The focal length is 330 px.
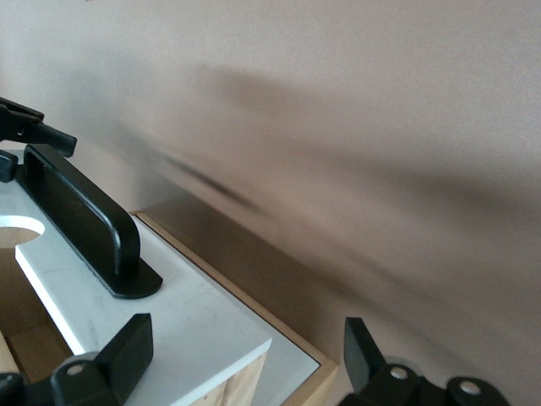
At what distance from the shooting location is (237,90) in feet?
1.040

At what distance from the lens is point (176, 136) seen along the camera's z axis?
0.390m

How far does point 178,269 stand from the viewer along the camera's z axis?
0.720 feet

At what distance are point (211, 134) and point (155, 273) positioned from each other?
18.8 centimetres

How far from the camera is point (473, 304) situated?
0.213 metres

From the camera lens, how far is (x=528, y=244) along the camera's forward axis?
0.190 metres

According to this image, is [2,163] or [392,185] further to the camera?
[2,163]

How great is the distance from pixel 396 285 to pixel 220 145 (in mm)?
216

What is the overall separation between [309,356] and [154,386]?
0.175 m

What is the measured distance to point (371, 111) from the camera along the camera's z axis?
0.238 meters

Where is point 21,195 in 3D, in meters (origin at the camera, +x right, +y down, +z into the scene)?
(-0.200, -0.007, 0.257)

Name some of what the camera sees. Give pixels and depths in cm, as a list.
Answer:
- handle (84, 221): 23.4 cm

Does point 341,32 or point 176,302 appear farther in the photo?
point 341,32

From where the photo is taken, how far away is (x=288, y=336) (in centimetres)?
30.4

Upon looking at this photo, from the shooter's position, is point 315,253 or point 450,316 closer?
point 450,316

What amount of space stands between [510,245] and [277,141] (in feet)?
0.622

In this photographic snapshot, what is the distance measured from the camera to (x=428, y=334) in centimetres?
23.4

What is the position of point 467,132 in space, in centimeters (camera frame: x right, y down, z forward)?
(12.1, -4.5, 20.1)
